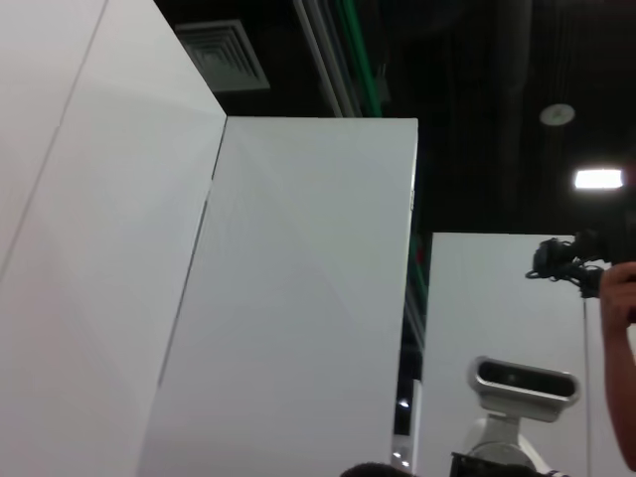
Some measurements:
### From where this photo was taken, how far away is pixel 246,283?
It's roughly 1073 mm from the lens.

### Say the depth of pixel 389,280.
The depth is 1044 mm.

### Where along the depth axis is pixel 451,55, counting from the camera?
3819 mm or so.

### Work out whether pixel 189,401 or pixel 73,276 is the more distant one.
Pixel 189,401 is farther.

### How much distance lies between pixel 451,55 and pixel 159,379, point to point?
About 3341 mm, straight-line.

